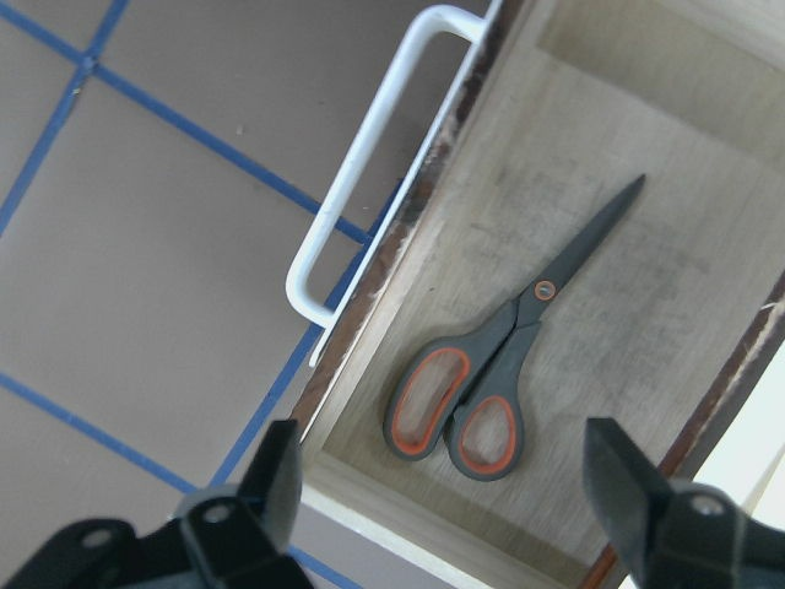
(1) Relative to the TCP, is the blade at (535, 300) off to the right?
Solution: Yes
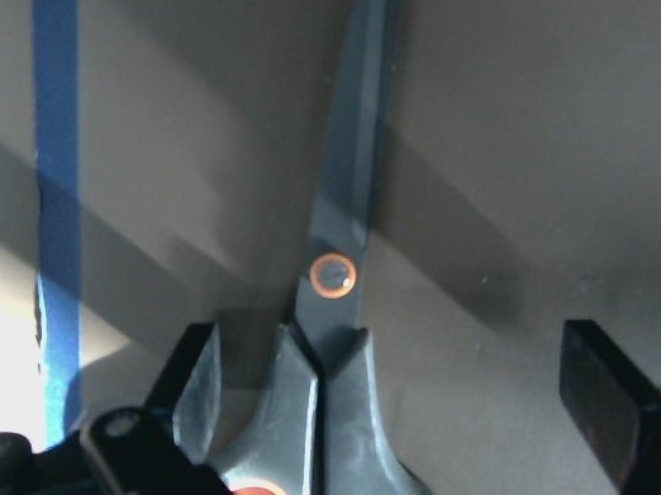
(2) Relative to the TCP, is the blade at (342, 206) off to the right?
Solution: No
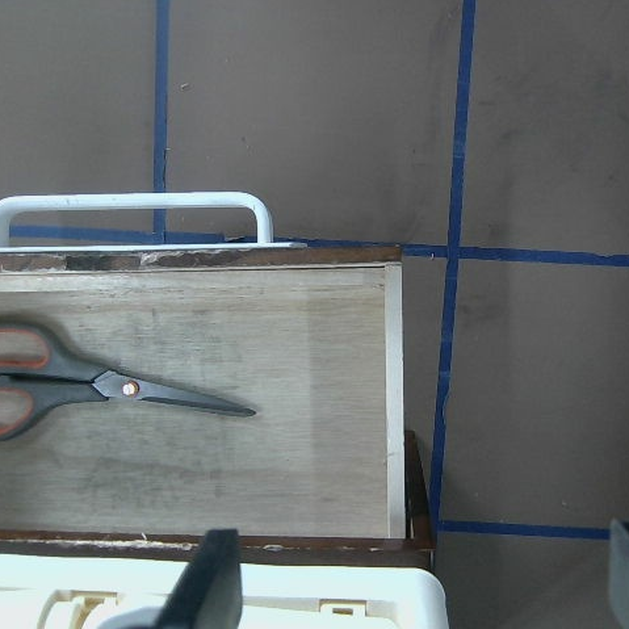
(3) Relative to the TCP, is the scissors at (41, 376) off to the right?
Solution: No
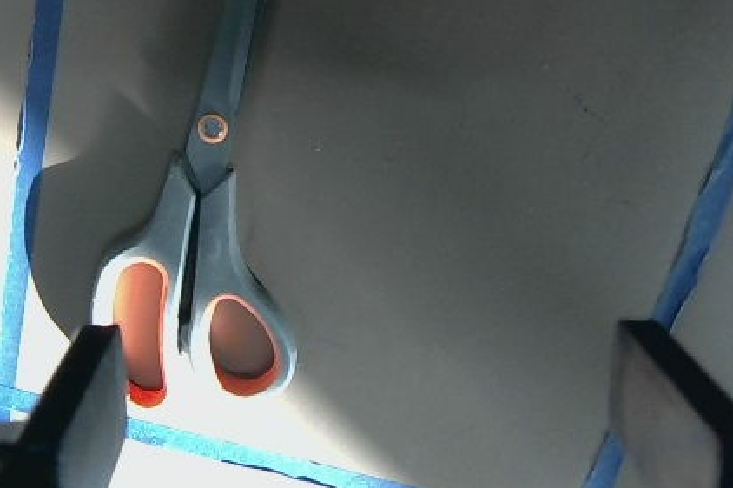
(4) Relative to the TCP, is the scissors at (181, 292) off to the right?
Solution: No
